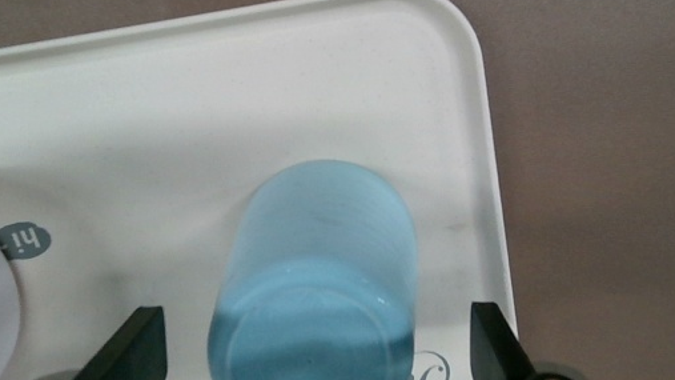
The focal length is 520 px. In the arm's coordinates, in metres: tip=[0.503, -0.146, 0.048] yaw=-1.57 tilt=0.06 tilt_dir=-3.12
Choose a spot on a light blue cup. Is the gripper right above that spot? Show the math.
Light blue cup: at (314, 300)
Spot straight below the gripper: (320, 314)
Gap right in the image: about 0.002 m
Gap up in the image: about 0.023 m
Image right, in the arm's axes = (cos(yaw), sin(yaw)) = (cos(-1.57), sin(-1.57)) = (0.001, -1.000)
Image up, in the arm's axes = (-sin(yaw), cos(yaw)) = (1.000, 0.001)
Move = gap right * image right + gap up * image up = 0.002 * (0.001, -1.000) + 0.023 * (1.000, 0.001) = (0.023, -0.002) m
New position = tip + move = (0.503, -0.146) + (0.023, -0.002) = (0.526, -0.148) m
Length of the move = sqrt(0.023^2 + (-0.002)^2) = 0.023 m
Lined up (within 0.02 m)? 0.023 >= 0.02, so no
